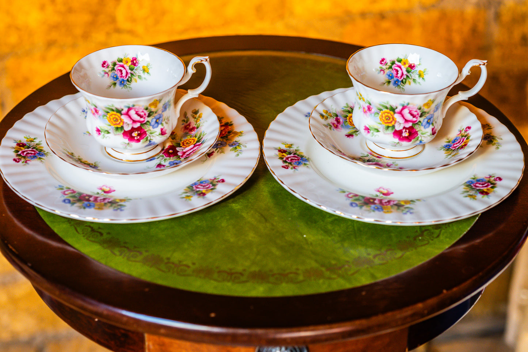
Can you estimate how long the teacup rim seen at (130, 98) is? A rough figure will do.

9 cm.

Please determine how far apart the teacup rim seen at (130, 98) and the white plate seen at (391, 188) are. A rough figure will do.

22 cm.

How much distance separates the camera from the teacup seen at (134, 97)? A rough figure will do.

60 cm.

